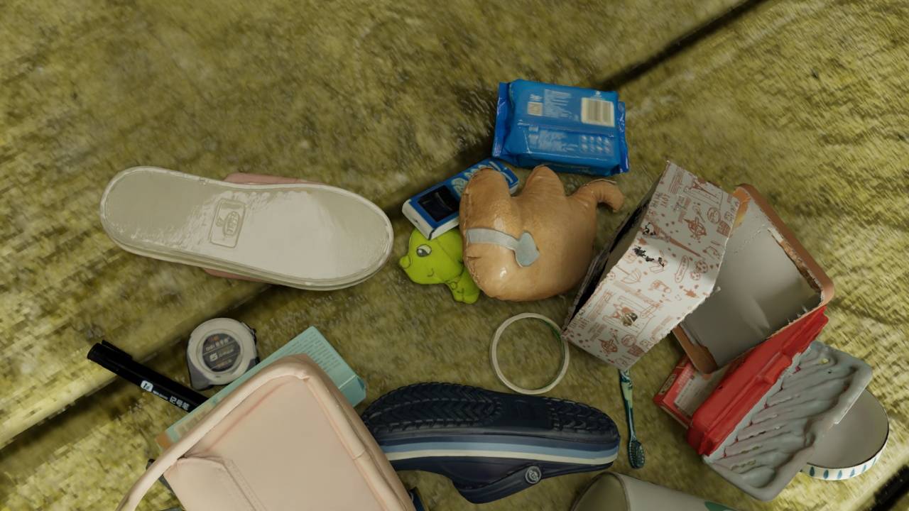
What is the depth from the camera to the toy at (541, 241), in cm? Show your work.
Opposite edges: (460, 201), (624, 201)
Actual span across the line of sight ~ 17.1 cm
Span in pixels = 624 - 460 = 164 px
Focal length ~ 650 px
Distance from the camera = focal length * actual span / span in pixels = 650 * 17.1 / 164 = 67.8 cm
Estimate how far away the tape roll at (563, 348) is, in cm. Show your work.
Opposite edges: (529, 312), (529, 395)
Actual span across the line of sight ~ 8.8 cm
Span in pixels = 395 - 312 = 83 px
Distance from the camera = focal length * actual span / span in pixels = 650 * 8.8 / 83 = 68.9 cm
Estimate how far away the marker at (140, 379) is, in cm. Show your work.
Opposite edges: (91, 346), (197, 406)
Actual span across the line of sight ~ 11.5 cm
Span in pixels = sqrt((197 - 91)**2 + (406 - 346)**2) = 122 px
Distance from the camera = focal length * actual span / span in pixels = 650 * 11.5 / 122 = 61.3 cm
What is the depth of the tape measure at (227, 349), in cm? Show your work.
Opposite edges: (221, 317), (221, 385)
Actual span across the line of sight ~ 6.5 cm
Span in pixels = 385 - 317 = 68 px
Distance from the camera = focal length * actual span / span in pixels = 650 * 6.5 / 68 = 62.1 cm
